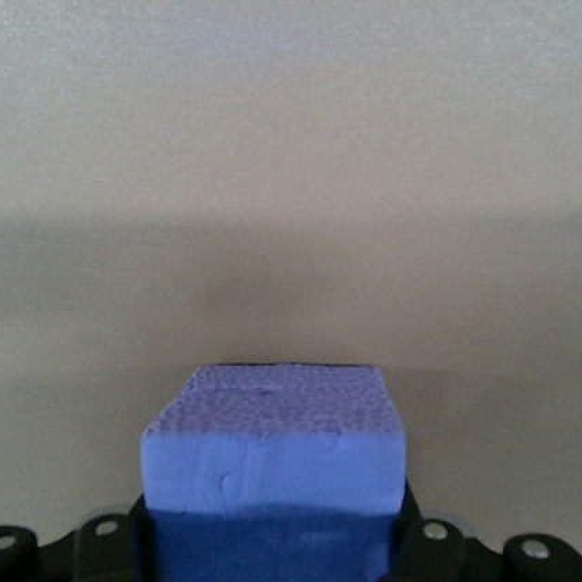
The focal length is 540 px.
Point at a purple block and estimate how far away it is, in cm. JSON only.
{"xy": [273, 462], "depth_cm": 11.7}
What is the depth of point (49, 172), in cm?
15.6
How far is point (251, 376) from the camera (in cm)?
15.9
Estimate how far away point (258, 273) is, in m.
0.164
